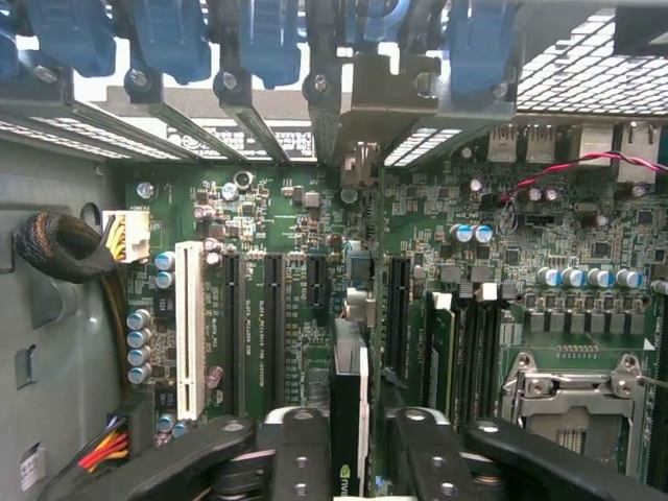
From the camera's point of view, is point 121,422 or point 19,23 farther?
point 121,422

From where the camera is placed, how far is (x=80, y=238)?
161mm

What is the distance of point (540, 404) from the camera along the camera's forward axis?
0.684ft

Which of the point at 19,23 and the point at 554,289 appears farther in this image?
the point at 554,289

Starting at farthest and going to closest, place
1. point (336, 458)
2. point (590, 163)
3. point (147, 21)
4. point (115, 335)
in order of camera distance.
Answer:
point (115, 335), point (590, 163), point (336, 458), point (147, 21)

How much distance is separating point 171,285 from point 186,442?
0.12 metres

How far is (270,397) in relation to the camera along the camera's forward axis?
0.21 meters

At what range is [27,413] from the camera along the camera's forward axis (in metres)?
0.15

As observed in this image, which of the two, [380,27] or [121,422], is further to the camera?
[121,422]

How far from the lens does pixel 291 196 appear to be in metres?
0.20

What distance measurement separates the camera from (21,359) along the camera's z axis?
146 mm

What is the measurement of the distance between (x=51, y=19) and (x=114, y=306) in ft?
0.49

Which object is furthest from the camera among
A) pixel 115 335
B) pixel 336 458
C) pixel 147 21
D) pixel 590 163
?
pixel 115 335

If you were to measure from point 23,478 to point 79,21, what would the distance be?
6.26 inches

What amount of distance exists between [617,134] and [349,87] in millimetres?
146

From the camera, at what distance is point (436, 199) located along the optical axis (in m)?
0.20

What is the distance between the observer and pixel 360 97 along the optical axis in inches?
3.60

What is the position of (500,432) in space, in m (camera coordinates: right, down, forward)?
(0.041, 0.043, 0.099)

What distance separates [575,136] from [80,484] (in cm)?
25.2

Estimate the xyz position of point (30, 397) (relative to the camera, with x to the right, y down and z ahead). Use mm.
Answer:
(-113, 53, 151)

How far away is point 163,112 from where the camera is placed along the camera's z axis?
10.2 cm

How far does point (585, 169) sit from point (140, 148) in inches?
7.78

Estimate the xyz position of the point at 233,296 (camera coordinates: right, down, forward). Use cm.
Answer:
(-4.9, 2.0, 20.1)
